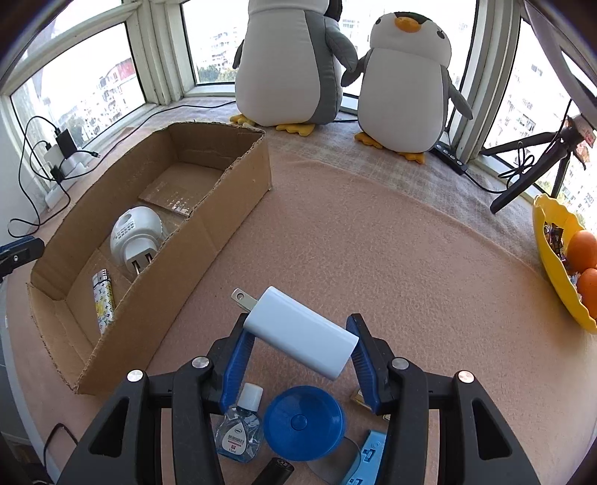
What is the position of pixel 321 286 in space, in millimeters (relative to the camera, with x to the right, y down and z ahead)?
(17, 21, 175)

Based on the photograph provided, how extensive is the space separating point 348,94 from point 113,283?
0.458m

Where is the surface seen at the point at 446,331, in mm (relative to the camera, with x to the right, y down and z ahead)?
(117, 58, 151)

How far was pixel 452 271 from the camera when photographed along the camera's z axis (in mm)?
179

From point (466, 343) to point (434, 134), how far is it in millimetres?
247

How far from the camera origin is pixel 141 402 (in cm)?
5.0

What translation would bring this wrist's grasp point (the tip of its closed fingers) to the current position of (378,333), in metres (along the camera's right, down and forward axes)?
(0.056, 0.017, 0.025)

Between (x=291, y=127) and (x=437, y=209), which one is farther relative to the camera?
(x=291, y=127)

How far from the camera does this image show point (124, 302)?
0.101m

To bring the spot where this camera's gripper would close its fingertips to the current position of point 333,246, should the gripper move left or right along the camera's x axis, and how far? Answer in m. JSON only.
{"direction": "right", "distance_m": 0.027}

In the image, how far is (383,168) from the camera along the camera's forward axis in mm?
257

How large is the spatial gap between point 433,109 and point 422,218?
143 millimetres

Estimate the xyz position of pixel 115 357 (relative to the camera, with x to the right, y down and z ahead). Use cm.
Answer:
(-11.5, 6.1, 10.0)

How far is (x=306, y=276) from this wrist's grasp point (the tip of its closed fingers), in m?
0.056

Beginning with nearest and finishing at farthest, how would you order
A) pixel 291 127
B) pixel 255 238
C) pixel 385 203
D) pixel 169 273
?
1. pixel 169 273
2. pixel 255 238
3. pixel 385 203
4. pixel 291 127

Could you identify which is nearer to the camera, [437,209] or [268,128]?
[437,209]

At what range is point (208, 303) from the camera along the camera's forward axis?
0.168 meters

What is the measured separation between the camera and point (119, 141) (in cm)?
35.8

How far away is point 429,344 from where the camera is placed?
0.147 meters

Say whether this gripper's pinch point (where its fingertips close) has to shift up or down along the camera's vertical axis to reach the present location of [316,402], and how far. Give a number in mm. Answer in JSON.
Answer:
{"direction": "down", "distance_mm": 45}

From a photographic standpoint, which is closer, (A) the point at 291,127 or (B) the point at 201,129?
(B) the point at 201,129

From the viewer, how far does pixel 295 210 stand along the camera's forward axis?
0.217m

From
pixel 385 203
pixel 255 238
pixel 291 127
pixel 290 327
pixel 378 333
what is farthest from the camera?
pixel 291 127

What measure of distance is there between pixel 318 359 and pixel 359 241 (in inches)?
5.16

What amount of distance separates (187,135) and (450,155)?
369 millimetres

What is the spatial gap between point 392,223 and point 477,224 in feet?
0.401

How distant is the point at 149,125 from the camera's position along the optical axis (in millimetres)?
389
